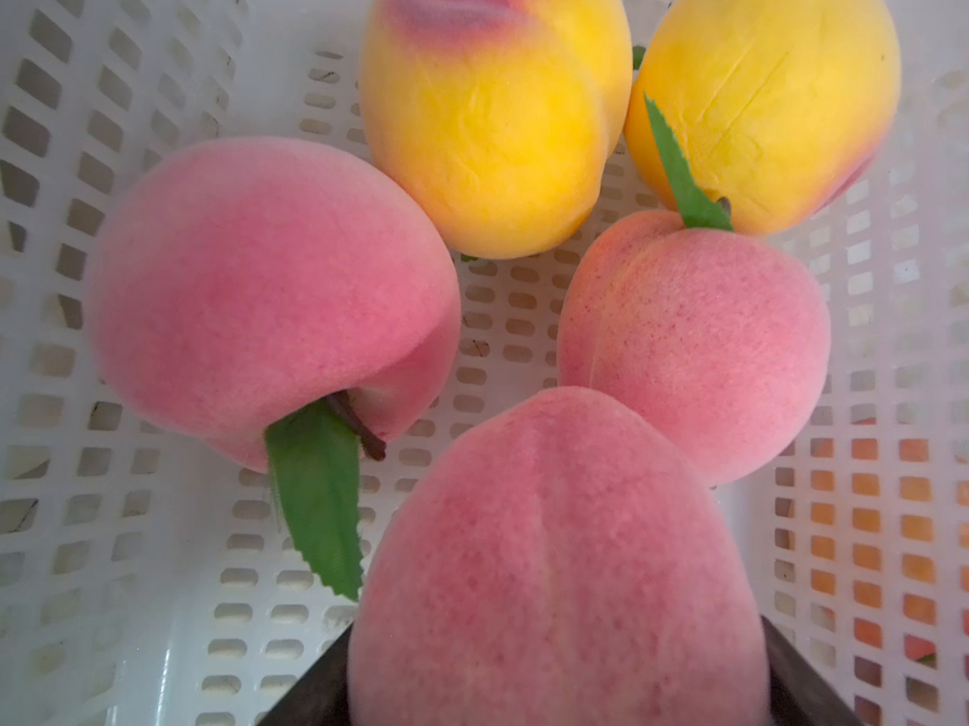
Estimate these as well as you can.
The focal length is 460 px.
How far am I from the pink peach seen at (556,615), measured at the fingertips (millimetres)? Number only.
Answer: 38
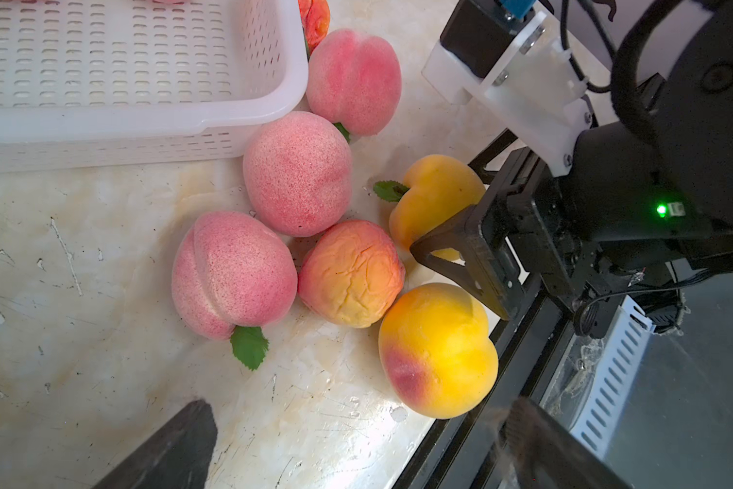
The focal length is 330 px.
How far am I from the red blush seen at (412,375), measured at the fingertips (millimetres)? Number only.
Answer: 117
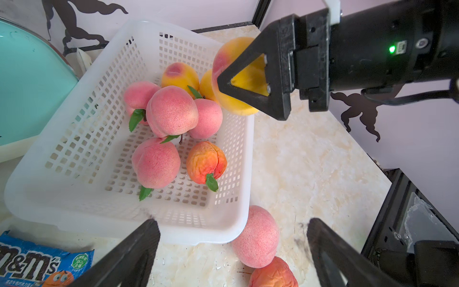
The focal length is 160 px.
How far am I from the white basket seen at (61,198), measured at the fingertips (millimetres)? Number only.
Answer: 210
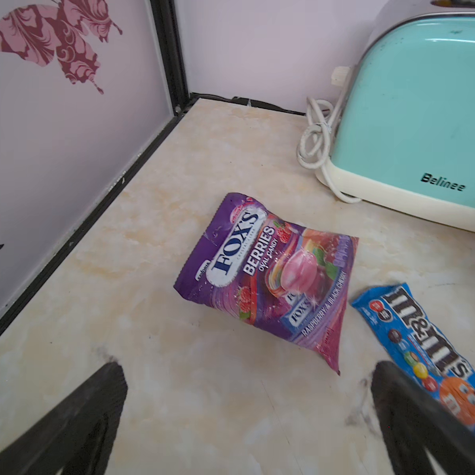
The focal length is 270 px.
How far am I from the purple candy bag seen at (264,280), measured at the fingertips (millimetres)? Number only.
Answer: 156
